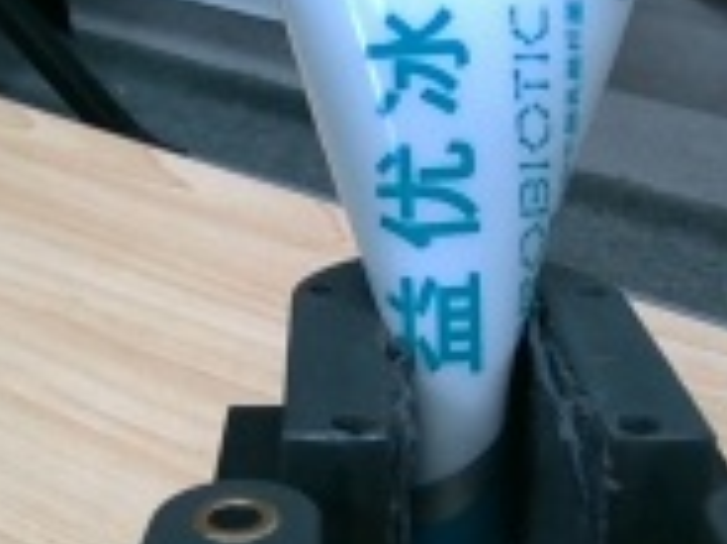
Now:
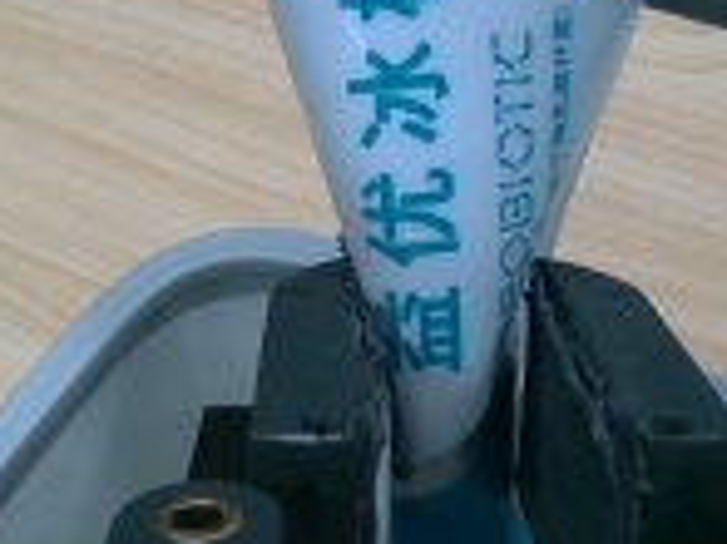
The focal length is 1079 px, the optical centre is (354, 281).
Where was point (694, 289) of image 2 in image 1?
hidden
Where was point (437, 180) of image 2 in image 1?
moved
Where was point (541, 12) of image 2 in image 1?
moved
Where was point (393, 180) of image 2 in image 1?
moved
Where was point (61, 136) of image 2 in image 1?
out of view
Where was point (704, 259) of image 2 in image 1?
hidden
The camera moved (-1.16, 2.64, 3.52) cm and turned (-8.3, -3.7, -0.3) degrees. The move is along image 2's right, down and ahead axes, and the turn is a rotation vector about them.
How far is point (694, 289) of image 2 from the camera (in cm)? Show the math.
In image 1: hidden, so can't triangulate
Estimated depth ≈ 28.0 cm
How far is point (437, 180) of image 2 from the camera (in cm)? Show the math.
In image 1: it moved, so can't triangulate
Estimated depth ≈ 8.2 cm
